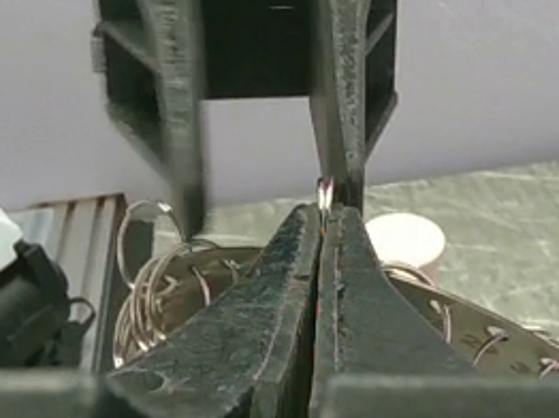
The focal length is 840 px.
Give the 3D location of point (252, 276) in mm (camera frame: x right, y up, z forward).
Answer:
(-3, -8, 109)

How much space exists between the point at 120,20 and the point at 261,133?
654mm

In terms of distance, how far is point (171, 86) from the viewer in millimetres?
166

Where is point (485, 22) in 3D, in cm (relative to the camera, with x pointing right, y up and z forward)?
(20.7, 18.7, 81.8)

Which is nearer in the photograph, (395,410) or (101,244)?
(395,410)

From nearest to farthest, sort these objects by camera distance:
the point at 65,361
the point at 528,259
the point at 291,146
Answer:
the point at 65,361
the point at 528,259
the point at 291,146

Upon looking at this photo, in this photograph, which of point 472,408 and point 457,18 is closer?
point 472,408

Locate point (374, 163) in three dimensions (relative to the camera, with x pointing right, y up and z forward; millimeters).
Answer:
(102, 50, 897)

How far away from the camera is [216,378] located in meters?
0.078

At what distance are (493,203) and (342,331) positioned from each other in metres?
0.761

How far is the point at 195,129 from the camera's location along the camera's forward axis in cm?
16.4

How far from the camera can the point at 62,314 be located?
597mm

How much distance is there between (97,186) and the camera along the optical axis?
892 millimetres

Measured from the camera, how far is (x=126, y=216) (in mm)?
872

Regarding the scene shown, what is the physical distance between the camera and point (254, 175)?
88.9cm

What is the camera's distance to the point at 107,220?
865 millimetres

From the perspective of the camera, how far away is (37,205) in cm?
89.9

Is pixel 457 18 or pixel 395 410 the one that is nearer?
pixel 395 410

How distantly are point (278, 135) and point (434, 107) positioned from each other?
0.166 metres

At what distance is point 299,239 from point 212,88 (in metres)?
0.114

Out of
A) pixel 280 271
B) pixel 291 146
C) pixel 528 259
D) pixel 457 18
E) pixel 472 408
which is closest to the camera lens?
pixel 472 408

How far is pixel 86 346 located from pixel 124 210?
206 mm

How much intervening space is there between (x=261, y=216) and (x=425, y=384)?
0.819m
